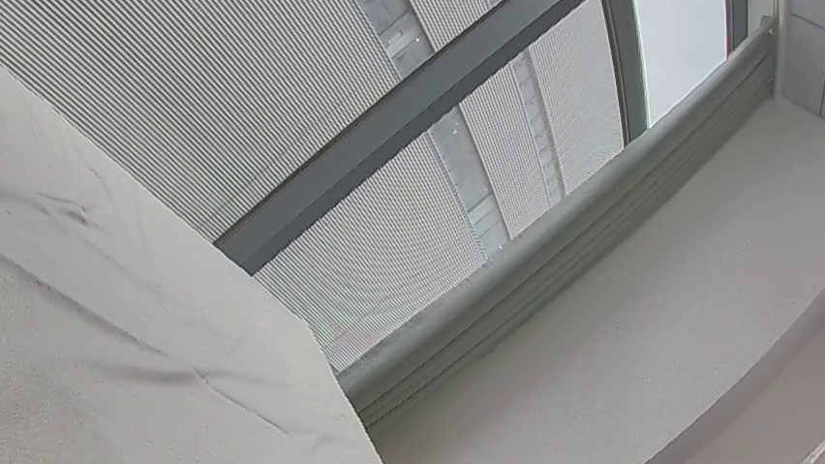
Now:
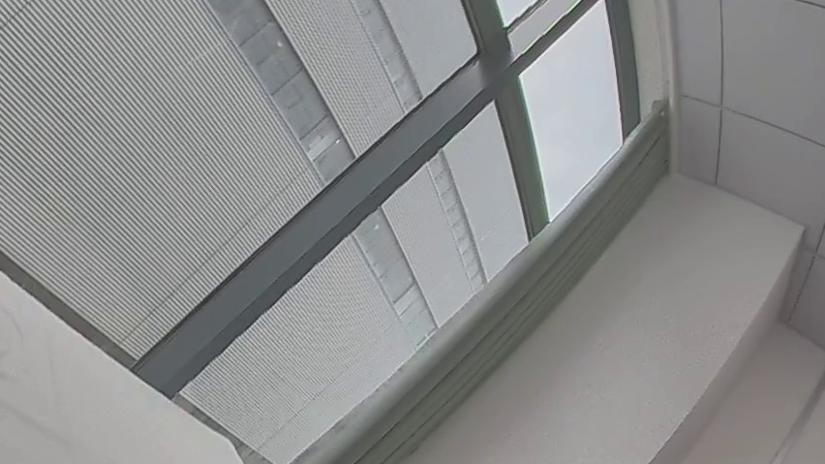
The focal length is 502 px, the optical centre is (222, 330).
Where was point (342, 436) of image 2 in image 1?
[420, 329]
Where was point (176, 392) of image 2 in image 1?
[253, 273]
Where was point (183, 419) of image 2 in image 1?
[265, 296]
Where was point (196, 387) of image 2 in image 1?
[268, 273]
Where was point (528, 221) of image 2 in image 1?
[625, 124]
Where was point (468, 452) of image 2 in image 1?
[544, 359]
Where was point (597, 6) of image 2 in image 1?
out of view
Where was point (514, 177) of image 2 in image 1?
[615, 75]
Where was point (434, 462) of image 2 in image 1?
[509, 365]
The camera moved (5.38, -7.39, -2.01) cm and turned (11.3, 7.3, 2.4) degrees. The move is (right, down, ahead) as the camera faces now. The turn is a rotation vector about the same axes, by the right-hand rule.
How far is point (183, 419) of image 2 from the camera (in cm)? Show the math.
Same point in image 1: (265, 296)
Lens distortion: small
With the camera's turn undone = (265, 296) rotated by (-11.3, -7.3, -2.4) degrees = (201, 395)
Disparity in y = 395 − 419 = -24 px
Pixels from centre = 395 − 330 = 65 px
Depth = (focal length × move down − pixels from centre × move ahead) / disparity = (502 × (-7.39) − 65 × (-2.01)) / (-24) = (-3709.78 − (-130.65)) / (-24) = -3579.13 / (-24) = 149.1 cm
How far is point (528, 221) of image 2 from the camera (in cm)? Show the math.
Same point in image 1: (625, 124)
Lens distortion: too large to triangulate
Depth by eye ≈ 195.3 cm
